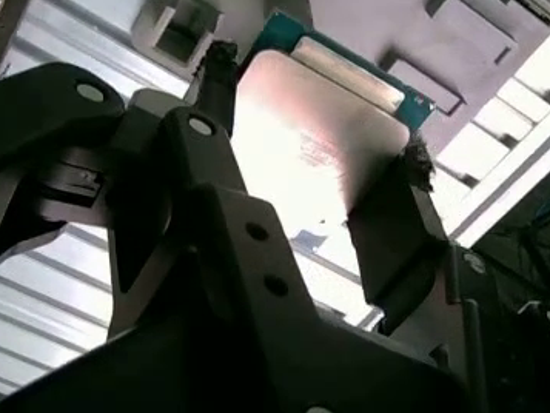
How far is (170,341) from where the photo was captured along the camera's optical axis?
0.07 metres

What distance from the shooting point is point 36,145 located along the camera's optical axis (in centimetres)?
8.9

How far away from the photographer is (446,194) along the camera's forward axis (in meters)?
0.46

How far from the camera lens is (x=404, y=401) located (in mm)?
80

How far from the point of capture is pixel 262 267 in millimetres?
80

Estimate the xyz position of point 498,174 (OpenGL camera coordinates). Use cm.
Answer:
(16.1, 2.3, -44.5)

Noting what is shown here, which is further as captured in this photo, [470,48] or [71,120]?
[470,48]

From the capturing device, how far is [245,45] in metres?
0.38

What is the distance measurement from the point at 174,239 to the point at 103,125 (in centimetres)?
2.6

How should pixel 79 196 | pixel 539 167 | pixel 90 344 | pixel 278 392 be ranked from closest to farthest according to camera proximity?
pixel 278 392
pixel 79 196
pixel 539 167
pixel 90 344

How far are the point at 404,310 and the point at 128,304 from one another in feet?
0.18

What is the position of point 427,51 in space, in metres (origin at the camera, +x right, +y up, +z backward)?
(0.096, 0.097, -0.382)

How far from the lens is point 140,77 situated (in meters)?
0.40

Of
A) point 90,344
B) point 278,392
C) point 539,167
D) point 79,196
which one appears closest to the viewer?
point 278,392

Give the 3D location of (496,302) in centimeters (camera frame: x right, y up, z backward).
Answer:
(3.8, -1.7, -10.7)

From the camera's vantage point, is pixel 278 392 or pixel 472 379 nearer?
pixel 278 392

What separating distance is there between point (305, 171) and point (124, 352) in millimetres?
87

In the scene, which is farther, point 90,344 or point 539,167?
point 90,344

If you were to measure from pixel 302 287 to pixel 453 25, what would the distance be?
321mm

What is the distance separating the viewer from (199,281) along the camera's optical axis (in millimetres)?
82

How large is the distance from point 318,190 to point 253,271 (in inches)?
3.08

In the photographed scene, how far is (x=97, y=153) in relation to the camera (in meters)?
0.10
